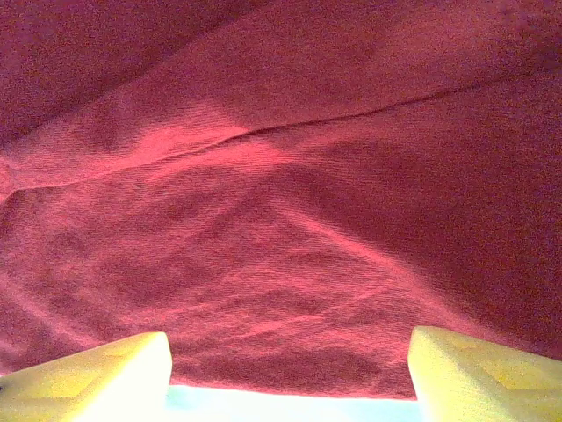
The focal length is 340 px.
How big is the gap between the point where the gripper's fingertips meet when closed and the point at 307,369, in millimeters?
51

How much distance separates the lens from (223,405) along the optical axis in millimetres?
167

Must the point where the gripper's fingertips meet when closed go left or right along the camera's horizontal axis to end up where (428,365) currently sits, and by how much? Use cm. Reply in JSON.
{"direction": "right", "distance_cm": 3.3}

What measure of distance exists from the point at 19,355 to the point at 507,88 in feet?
0.908

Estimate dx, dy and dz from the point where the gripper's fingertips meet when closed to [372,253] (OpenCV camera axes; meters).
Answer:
(0.026, -0.024, 0.012)

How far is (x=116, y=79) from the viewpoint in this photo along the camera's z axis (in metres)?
0.110

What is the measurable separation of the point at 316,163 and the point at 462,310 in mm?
64

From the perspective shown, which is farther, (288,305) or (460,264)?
(288,305)

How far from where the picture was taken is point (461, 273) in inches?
3.90

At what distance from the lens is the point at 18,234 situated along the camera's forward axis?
6.34 inches

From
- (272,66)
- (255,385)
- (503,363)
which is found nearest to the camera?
(503,363)

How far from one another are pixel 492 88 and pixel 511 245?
4.2cm

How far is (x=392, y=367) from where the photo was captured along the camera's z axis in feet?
0.405

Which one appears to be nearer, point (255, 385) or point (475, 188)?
point (475, 188)

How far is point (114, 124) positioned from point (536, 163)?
12.3cm

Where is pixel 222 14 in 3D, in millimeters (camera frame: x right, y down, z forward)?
(-17, -54, 92)

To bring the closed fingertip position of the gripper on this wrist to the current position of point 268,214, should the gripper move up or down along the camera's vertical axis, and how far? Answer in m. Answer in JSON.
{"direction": "up", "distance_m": 0.036}

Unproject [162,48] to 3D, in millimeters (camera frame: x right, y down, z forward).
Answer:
(-36, -48, 101)

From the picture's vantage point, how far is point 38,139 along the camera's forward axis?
12.7 centimetres

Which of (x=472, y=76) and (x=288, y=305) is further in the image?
(x=288, y=305)

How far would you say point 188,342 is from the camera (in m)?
0.155

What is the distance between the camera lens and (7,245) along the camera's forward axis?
16.8cm

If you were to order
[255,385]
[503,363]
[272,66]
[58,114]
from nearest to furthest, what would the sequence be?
[503,363] → [272,66] → [58,114] → [255,385]

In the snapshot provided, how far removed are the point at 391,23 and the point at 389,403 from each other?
12.9cm

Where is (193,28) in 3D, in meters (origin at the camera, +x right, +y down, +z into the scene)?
(-0.025, -0.052, 0.096)

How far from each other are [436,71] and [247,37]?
4.9 cm

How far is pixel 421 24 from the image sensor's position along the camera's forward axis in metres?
0.079
